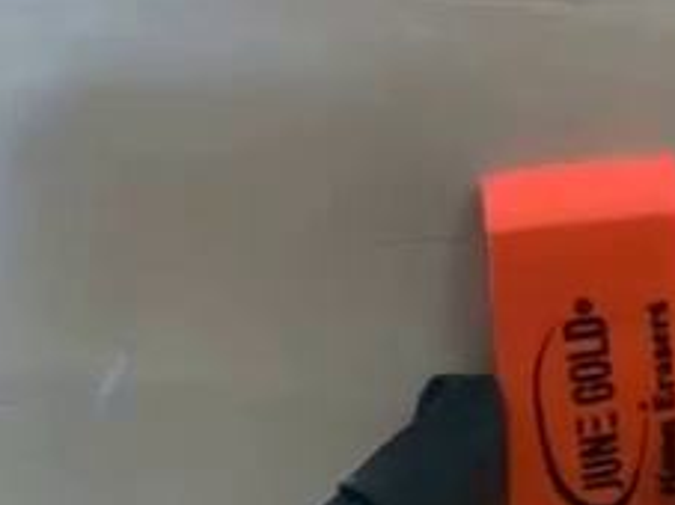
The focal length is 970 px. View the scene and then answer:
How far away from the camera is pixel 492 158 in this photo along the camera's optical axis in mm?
91

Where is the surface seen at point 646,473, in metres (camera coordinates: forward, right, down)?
(0.094, 0.031, 0.023)

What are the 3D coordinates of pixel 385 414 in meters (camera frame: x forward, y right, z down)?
(0.101, 0.005, 0.017)

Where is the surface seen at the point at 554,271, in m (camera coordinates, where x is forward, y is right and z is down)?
(0.090, 0.021, 0.002)

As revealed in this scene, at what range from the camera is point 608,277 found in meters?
0.089

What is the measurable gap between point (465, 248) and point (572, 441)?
0.073 feet

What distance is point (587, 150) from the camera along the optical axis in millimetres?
89

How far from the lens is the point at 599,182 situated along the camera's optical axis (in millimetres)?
88

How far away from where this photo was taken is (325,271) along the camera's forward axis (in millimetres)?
98

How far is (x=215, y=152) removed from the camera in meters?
0.096

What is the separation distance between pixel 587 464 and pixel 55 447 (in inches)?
2.22

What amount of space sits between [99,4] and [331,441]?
4.8 cm

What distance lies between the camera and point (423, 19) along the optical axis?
89mm

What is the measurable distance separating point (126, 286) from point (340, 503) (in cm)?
3.8

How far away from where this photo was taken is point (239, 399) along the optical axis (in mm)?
103

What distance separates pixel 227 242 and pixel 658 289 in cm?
4.2

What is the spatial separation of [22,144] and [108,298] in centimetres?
1.7

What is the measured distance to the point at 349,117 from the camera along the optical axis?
0.093 m
